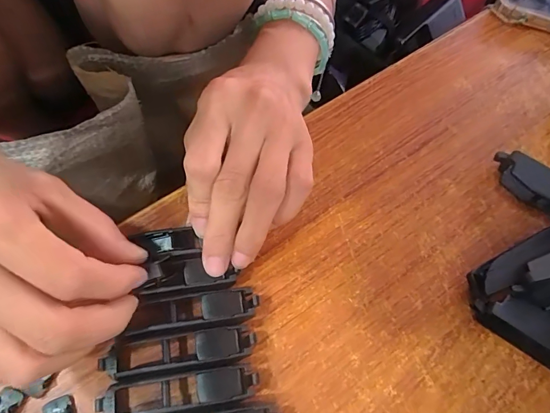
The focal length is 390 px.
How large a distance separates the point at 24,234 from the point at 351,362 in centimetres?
15.9

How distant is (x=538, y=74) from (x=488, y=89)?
1.59 inches

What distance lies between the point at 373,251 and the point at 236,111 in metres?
0.110

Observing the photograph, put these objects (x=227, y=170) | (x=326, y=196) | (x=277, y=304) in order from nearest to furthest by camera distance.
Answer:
(x=227, y=170)
(x=277, y=304)
(x=326, y=196)

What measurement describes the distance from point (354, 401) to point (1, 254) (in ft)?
0.546

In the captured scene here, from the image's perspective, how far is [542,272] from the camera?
0.644 feet

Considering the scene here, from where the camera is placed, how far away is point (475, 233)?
228 mm

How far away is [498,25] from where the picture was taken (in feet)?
0.986

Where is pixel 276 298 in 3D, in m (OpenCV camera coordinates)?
(0.001, 0.051, 0.213)

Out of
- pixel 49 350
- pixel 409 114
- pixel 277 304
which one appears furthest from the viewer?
pixel 409 114

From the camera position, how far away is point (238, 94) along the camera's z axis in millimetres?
192

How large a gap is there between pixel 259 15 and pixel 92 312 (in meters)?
0.233

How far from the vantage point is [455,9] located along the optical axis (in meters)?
0.636

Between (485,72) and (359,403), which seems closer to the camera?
(359,403)

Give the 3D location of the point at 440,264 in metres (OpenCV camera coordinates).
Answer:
(0.096, 0.034, 0.221)

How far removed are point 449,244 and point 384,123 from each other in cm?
9.0

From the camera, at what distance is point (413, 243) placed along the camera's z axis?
0.226 meters

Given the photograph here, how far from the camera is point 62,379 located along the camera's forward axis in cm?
19.5

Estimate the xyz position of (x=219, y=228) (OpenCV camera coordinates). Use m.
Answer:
(-0.027, 0.011, 0.193)

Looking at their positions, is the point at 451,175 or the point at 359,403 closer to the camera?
the point at 359,403

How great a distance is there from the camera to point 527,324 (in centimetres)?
19.2

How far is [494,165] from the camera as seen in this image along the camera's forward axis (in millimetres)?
246

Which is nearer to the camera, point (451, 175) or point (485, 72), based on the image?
point (451, 175)
